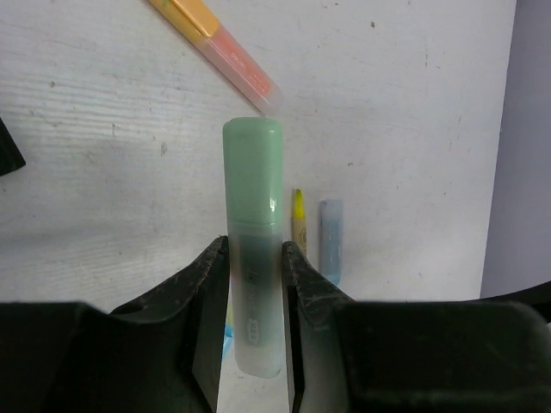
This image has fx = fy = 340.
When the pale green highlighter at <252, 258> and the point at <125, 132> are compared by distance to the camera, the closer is the pale green highlighter at <252, 258>.
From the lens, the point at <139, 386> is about 5.4 cm away.
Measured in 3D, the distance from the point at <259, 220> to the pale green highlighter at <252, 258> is 1.7 cm.
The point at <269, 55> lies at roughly 26.4 cm from the camera.
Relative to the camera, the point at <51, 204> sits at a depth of 18.7 cm.
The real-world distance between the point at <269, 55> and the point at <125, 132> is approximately 12.9 cm.
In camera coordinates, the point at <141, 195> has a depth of 21.8 cm.
